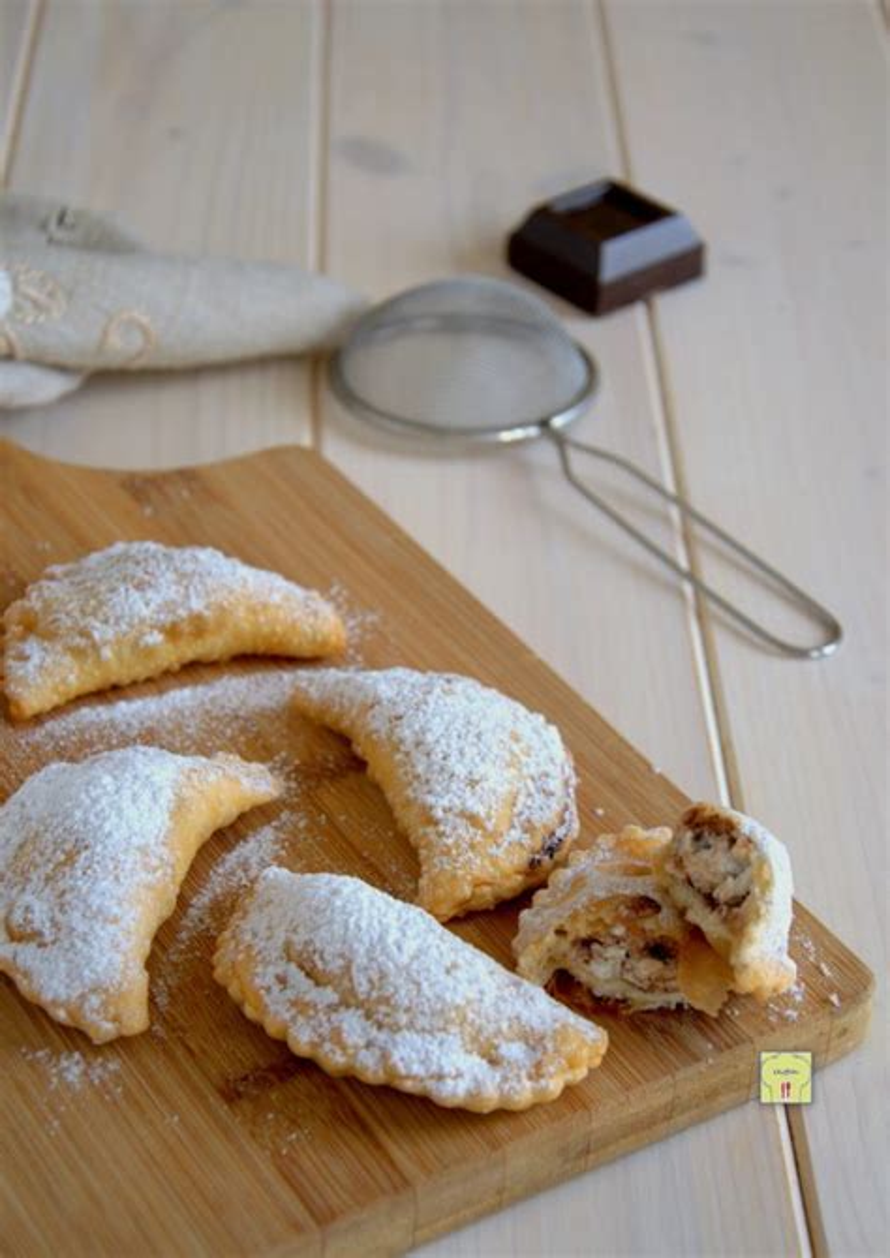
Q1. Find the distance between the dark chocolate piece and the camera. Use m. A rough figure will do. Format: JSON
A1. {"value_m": 0.79}

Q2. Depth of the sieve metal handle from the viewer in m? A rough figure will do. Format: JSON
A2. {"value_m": 0.72}

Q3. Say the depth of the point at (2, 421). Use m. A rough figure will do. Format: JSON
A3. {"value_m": 0.74}

